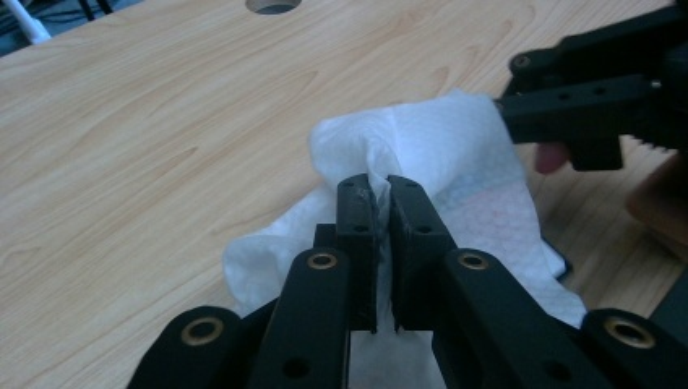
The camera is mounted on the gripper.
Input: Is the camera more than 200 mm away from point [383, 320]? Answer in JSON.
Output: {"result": false}
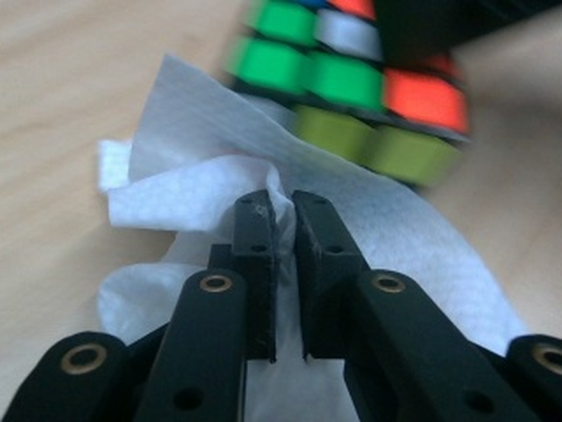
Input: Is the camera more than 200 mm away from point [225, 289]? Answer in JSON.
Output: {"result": false}
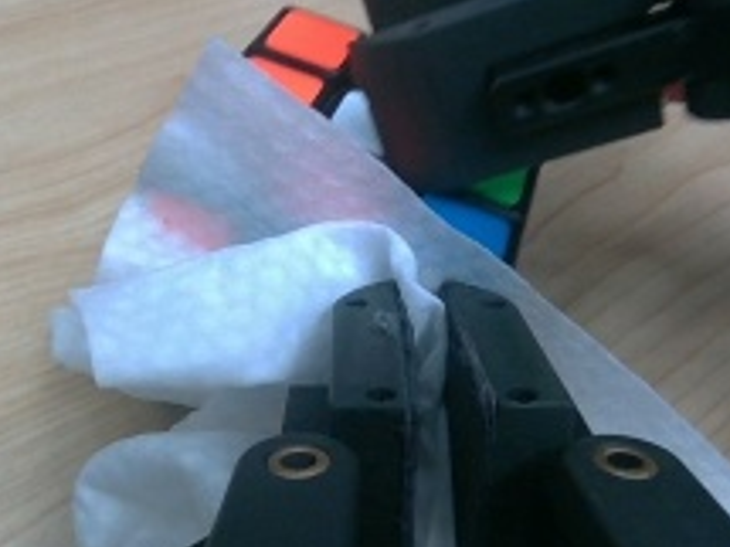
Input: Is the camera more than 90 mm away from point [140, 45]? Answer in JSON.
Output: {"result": true}
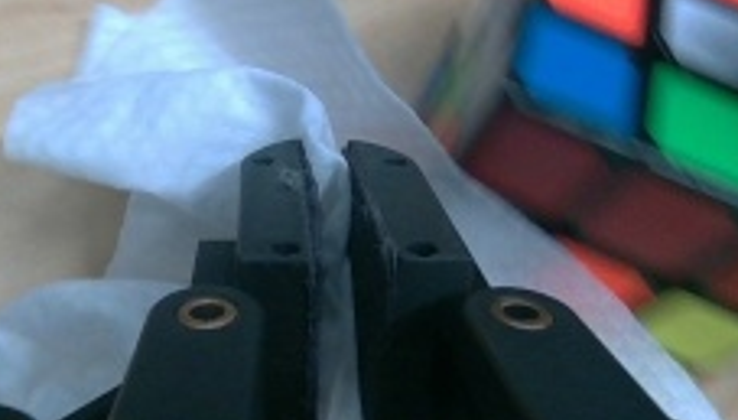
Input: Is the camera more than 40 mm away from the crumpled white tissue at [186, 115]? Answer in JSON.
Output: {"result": true}
